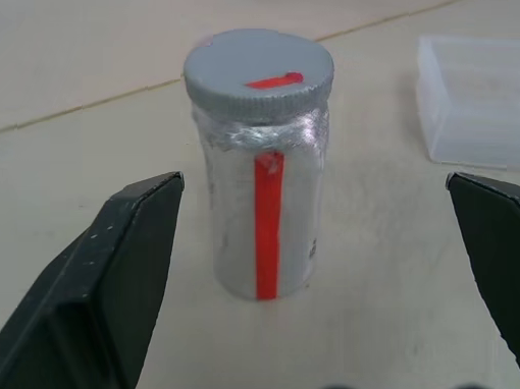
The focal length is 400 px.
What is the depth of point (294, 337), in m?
0.166
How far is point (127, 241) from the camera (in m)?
0.069
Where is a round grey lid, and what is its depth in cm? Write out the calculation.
Pixel: (252, 74)
Edges: (185, 75), (332, 75)
Size in pixels = 332 − 185 = 147 px
True size ≈ 4.5 cm
Depth = focal length × true size / size in pixels = 400 × 4.5 / 147 = 12.2 cm
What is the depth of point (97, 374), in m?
0.065
